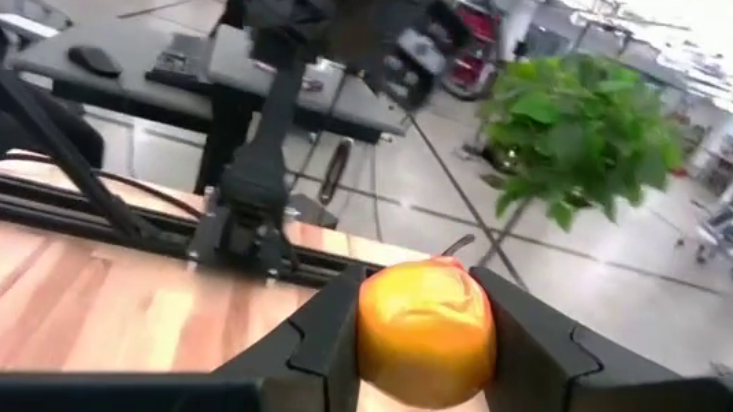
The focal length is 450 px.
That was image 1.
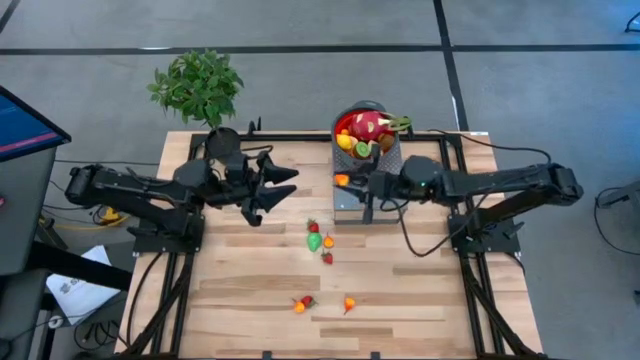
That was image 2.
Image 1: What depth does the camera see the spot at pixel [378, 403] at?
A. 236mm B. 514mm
B. 514mm
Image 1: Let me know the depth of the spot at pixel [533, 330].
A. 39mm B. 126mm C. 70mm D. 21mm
C. 70mm
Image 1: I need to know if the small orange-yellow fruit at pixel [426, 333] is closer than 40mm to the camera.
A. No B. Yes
A. No
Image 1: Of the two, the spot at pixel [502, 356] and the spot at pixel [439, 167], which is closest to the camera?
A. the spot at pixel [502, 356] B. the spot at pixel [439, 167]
A. the spot at pixel [502, 356]
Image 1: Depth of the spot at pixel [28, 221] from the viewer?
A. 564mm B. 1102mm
A. 564mm
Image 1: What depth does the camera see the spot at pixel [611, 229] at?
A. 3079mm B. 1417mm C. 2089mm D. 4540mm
D. 4540mm
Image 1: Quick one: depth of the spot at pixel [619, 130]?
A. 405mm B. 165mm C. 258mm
A. 405mm
